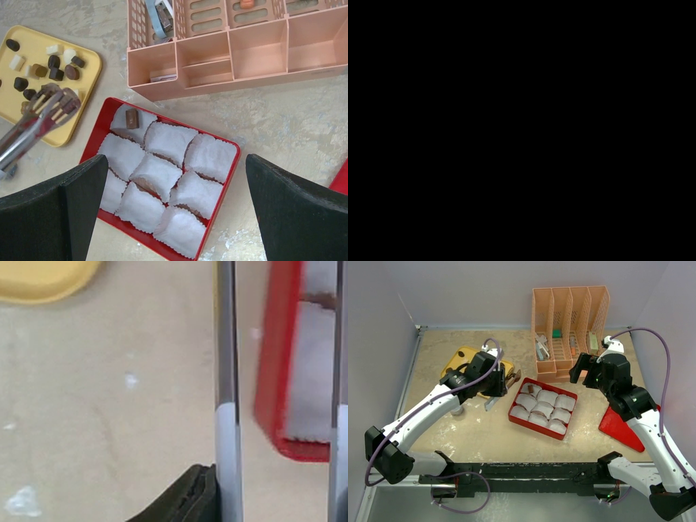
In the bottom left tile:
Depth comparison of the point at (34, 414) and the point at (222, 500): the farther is the point at (34, 414).
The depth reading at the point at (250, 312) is 321 millimetres.
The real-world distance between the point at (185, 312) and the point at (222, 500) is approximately 199 millimetres.
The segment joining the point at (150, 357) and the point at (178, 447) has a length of 53 millimetres.
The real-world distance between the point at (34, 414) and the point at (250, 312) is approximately 124 millimetres.
